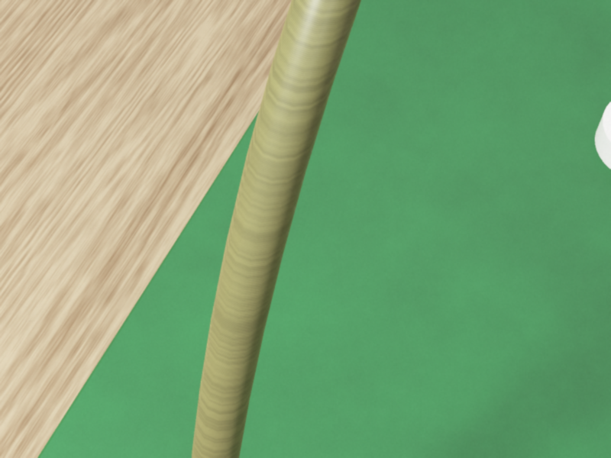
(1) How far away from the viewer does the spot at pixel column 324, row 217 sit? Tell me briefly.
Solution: About 66.0 centimetres from the camera.
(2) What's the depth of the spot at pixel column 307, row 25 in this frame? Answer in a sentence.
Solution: The depth is 23.2 centimetres.
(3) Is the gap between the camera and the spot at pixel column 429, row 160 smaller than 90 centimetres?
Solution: Yes.
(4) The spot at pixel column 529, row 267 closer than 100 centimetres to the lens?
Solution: Yes.
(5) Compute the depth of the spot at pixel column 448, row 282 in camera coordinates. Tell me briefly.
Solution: About 63.9 centimetres from the camera.
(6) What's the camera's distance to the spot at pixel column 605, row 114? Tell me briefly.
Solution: Estimated at 68.7 centimetres.
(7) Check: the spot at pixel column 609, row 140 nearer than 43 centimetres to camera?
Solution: No.
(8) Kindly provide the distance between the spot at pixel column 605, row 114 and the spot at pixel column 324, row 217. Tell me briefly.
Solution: Around 18.9 centimetres.
